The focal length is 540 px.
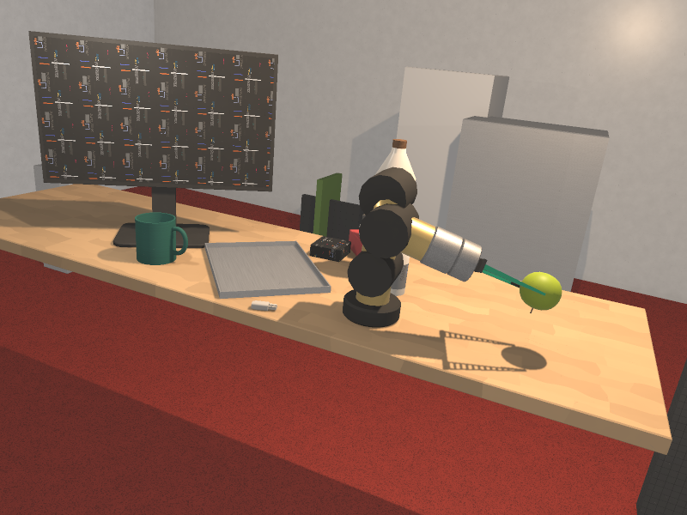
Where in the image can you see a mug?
(157,239)

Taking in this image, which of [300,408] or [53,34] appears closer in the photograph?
[53,34]

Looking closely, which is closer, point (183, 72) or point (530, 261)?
point (183, 72)

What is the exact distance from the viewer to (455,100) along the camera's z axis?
2.613 metres

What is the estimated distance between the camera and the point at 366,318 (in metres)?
1.000

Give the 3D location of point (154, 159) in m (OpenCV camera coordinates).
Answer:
(-0.451, -0.234, 1.299)

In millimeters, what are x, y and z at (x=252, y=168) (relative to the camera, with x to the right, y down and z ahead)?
(-227, -221, 1354)

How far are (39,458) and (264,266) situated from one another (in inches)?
48.26

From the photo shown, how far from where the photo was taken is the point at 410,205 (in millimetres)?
951

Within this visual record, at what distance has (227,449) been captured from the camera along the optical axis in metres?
1.959

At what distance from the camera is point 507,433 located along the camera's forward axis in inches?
86.43

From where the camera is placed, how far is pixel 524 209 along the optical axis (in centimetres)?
239.0

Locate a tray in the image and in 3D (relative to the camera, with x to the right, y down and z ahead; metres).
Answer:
(264, 269), at (-0.178, 0.028, 1.218)

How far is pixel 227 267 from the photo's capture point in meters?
1.212

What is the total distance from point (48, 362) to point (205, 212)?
1303mm

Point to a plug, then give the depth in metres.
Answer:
(263,305), 1.027 metres

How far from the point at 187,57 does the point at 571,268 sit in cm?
183.6

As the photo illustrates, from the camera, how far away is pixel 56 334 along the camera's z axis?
102.29 inches

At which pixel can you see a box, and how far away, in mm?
(330, 249), 1313 mm

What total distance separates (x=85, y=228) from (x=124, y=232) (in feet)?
0.377

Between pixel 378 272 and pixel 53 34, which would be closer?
pixel 378 272
